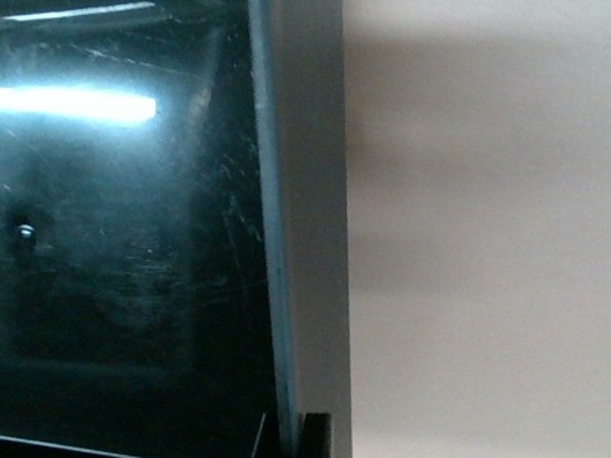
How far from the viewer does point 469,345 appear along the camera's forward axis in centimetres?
30.2

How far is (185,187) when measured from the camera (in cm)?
22.8

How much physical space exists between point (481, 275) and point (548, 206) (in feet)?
0.158

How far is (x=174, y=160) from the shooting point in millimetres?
226

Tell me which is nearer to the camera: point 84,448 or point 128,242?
point 128,242

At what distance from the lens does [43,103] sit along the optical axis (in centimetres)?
23.4

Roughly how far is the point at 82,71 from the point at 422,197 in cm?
16.1

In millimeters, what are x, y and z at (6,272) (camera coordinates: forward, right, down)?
(263, -135, 20)

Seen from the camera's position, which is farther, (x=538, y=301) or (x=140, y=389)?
(x=538, y=301)

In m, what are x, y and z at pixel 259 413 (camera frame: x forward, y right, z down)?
(0.249, -0.020, 0.081)

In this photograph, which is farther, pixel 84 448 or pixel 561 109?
pixel 84 448

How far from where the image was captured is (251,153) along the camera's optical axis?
0.714 feet

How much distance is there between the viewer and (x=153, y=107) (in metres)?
0.222

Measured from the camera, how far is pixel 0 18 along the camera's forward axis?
230mm

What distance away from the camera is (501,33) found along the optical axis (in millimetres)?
243

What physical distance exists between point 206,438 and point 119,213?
107 mm

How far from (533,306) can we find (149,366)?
190 mm

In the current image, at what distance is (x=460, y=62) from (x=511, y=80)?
2.4 centimetres

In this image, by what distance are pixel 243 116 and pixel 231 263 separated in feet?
0.195

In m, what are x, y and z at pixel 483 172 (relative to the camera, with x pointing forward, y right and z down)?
(0.267, 0.085, -0.027)

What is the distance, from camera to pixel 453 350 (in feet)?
1.003
